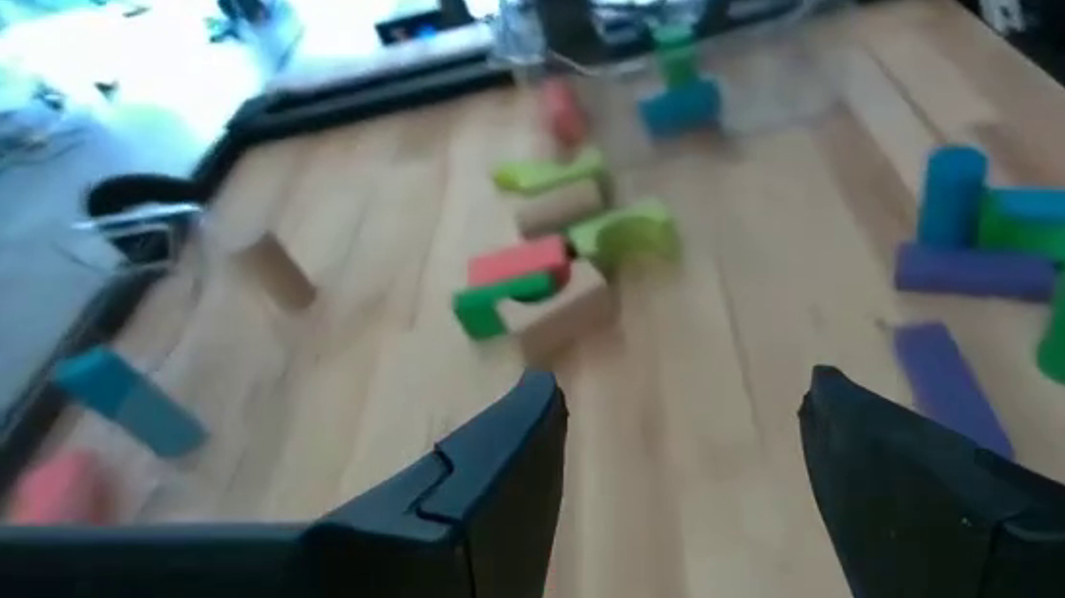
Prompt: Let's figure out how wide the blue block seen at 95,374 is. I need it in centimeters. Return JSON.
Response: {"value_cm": 2.8}

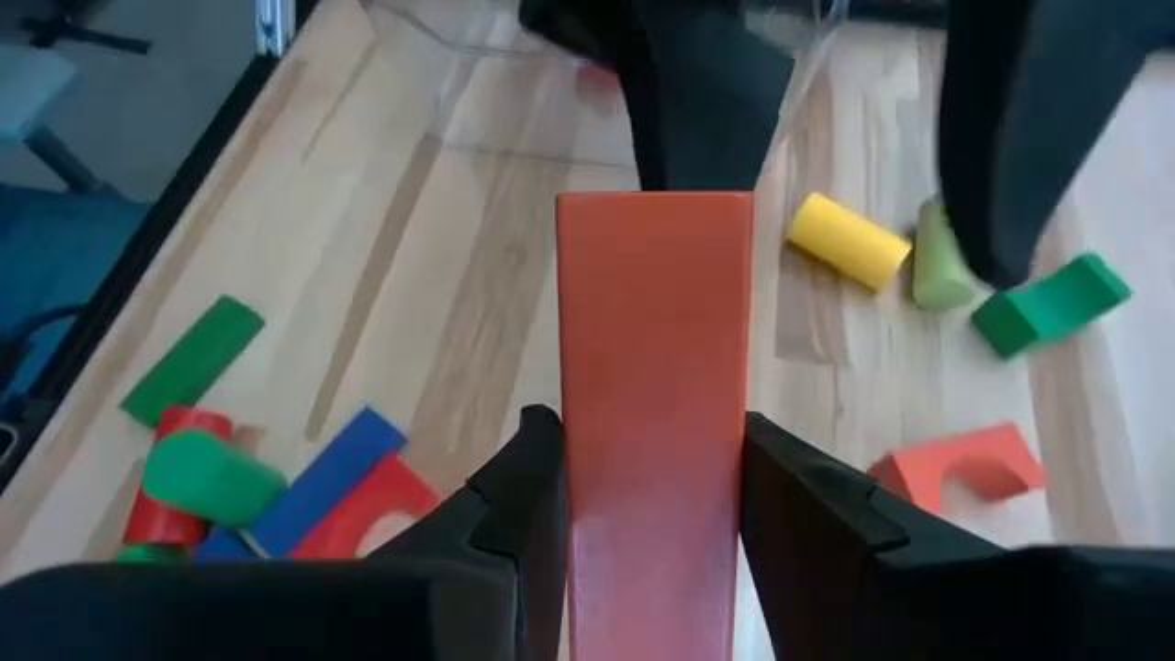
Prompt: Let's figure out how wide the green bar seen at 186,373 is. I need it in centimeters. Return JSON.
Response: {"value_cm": 2.8}

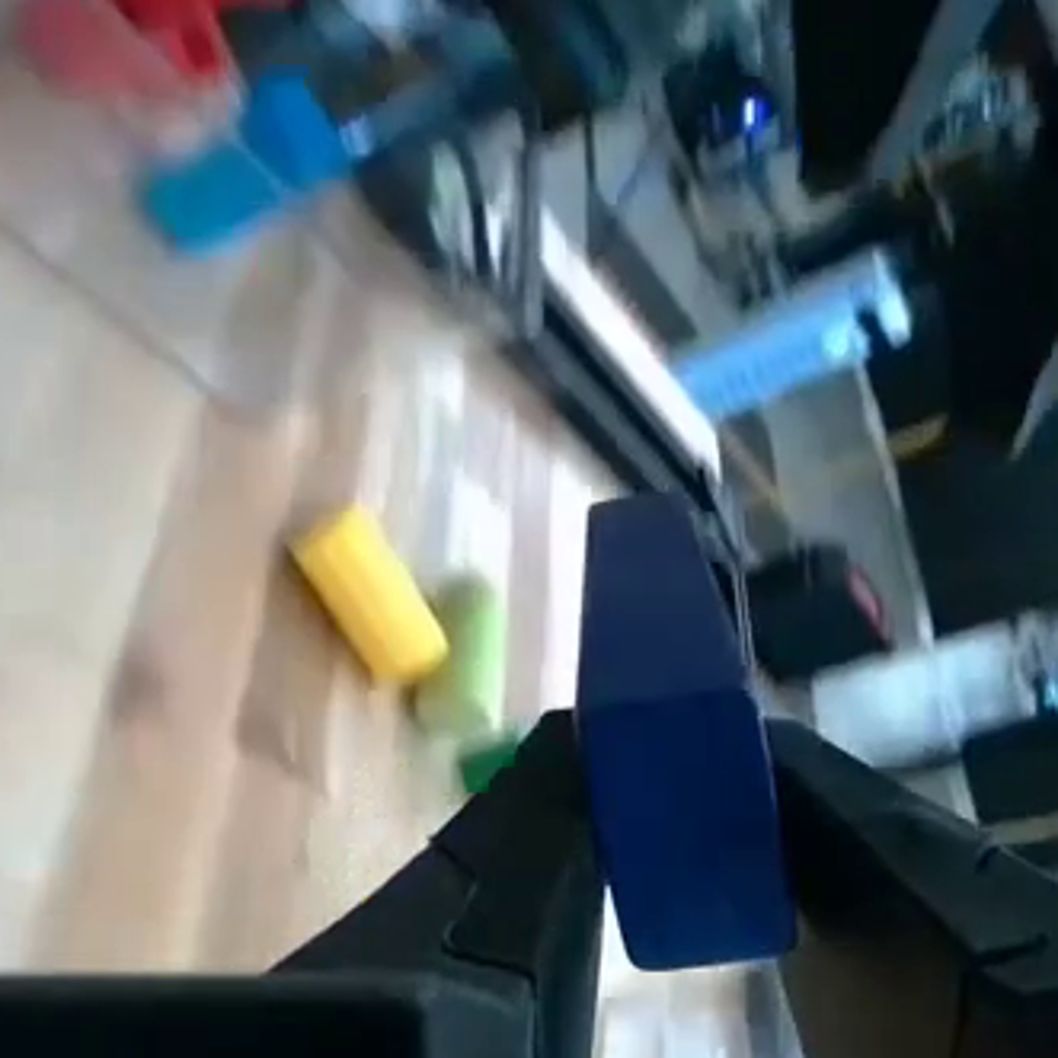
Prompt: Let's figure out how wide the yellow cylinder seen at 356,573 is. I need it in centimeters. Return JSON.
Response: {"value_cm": 3.1}

